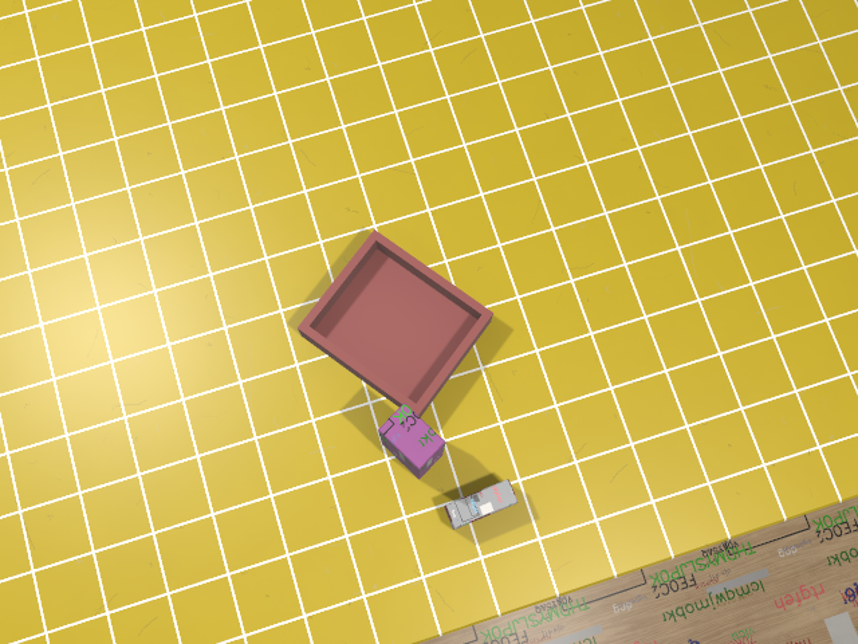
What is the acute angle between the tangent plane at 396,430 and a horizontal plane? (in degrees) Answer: 0
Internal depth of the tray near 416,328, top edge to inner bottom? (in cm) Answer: 2.3
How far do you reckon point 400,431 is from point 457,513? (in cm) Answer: 9.3
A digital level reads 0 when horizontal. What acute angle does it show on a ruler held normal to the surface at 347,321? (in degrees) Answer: 90
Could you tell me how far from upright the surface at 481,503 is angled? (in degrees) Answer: 90
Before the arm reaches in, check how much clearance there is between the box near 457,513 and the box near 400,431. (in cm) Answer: 3.0
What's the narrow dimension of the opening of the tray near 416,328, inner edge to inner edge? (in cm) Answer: 9.1
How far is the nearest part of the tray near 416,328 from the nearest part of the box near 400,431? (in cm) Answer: 0.5
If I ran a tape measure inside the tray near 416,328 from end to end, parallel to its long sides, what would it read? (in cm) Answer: 10.8
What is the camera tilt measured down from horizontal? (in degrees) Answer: 76
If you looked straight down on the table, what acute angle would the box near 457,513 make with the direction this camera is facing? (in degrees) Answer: 65
